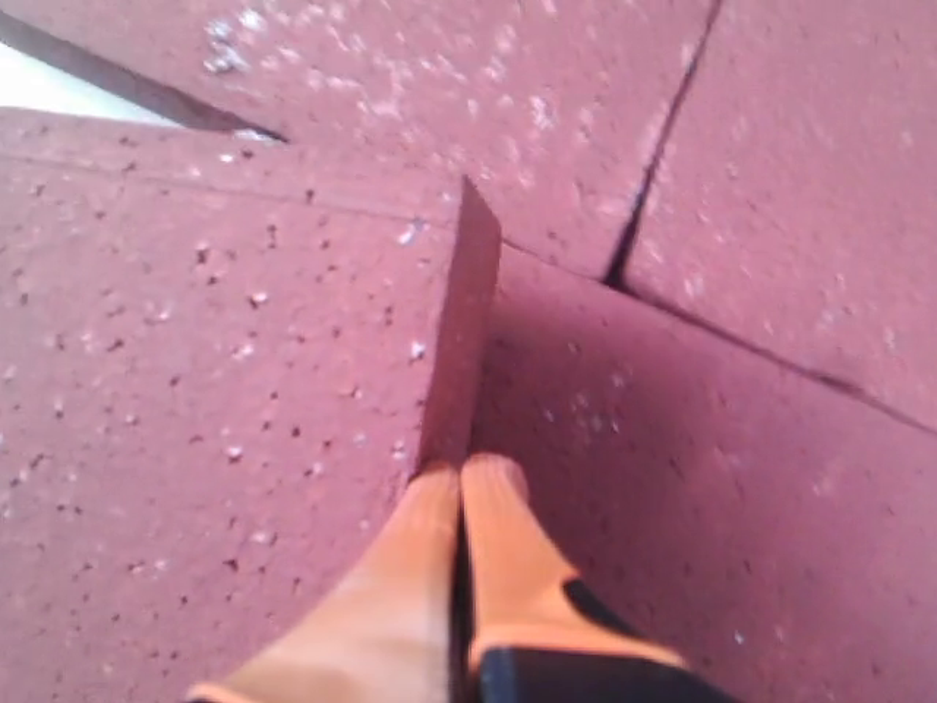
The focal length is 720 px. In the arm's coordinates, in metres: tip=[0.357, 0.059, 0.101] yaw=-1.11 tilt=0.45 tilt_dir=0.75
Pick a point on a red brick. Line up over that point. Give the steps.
Red brick: pixel (792, 205)
Where the gripper would land: (495, 461)
Error right in the image ≈ 0.077 m
Error up in the image ≈ 0.070 m
Image right, in the arm's axes = (cos(yaw), sin(yaw)) = (cos(-1.11), sin(-1.11)) = (0.445, -0.896)
Image up, in the arm's axes = (-sin(yaw), cos(yaw)) = (0.896, 0.445)
Move = error right × image right + error up × image up = 0.077 × (0.445, -0.896) + 0.070 × (0.896, 0.445) = (0.097, -0.038) m
Target = tip + move = (0.357, 0.059) + (0.097, -0.038) = (0.454, 0.021) m
Length of the move = √(0.097² + (-0.038)²) = 0.104 m
Lined up already (within 0.02 m)? 0.104 ≥ 0.02, so no
